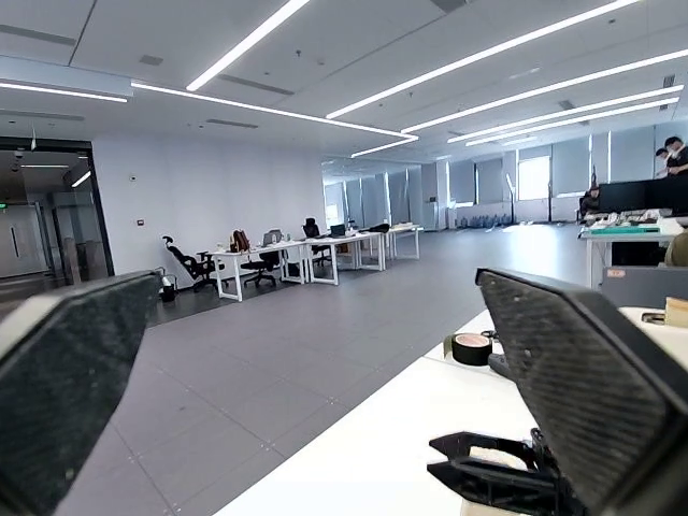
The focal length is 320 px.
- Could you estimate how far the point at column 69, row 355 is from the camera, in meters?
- 0.059 meters.
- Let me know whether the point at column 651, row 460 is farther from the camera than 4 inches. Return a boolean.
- False
